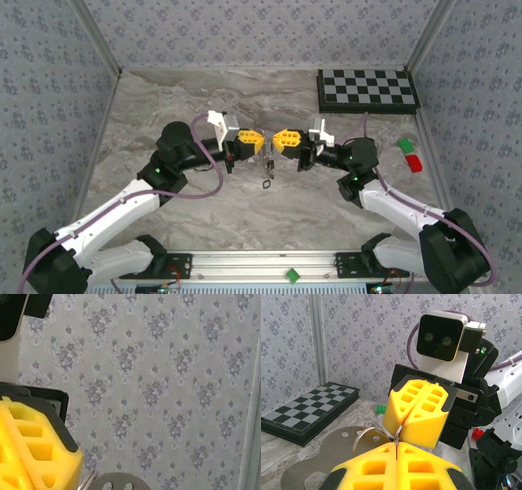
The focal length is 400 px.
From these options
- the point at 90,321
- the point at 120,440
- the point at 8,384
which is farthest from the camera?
the point at 120,440

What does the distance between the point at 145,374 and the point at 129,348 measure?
0.061 meters

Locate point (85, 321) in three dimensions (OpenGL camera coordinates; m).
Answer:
(-0.083, 0.130, -0.739)

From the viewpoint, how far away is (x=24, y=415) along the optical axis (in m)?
0.154

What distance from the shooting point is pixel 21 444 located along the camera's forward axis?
130mm

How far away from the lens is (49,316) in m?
0.714

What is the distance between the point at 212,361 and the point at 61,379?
0.311 m

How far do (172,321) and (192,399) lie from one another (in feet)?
0.530

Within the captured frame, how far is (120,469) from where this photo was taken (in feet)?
2.621

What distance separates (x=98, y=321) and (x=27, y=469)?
64.9 cm

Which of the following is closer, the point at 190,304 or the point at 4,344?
the point at 4,344

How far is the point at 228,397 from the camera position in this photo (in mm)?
867

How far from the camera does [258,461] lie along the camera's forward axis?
2.907 feet

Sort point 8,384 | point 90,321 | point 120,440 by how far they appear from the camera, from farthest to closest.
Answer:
1. point 120,440
2. point 90,321
3. point 8,384

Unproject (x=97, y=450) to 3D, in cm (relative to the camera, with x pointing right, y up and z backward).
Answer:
(-6.4, -11.6, -77.7)

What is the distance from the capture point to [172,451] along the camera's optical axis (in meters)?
0.837

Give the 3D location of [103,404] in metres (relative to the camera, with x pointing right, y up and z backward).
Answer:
(-0.054, -0.024, -0.770)

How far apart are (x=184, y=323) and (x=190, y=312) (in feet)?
0.080

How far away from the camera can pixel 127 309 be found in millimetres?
767

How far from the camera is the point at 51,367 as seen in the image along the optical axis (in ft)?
2.378

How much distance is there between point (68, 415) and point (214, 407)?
1.010 feet

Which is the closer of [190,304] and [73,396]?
[73,396]

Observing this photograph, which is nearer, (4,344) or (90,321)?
(4,344)
